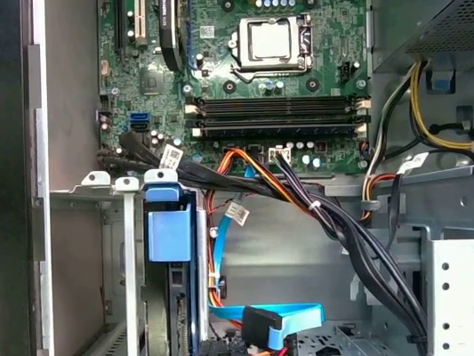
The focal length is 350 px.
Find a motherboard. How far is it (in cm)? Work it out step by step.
Position in the image: (264, 77)
Endpoints: (99, 87), (368, 87)
Span in the image = 368 - 99 = 269 px
True span: about 24.6 cm
Depth = focal length * true span / span in the image = 350 * 24.6 / 269 = 32.0 cm
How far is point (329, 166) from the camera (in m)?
0.32
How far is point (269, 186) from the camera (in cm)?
27.2
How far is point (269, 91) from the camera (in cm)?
31.9
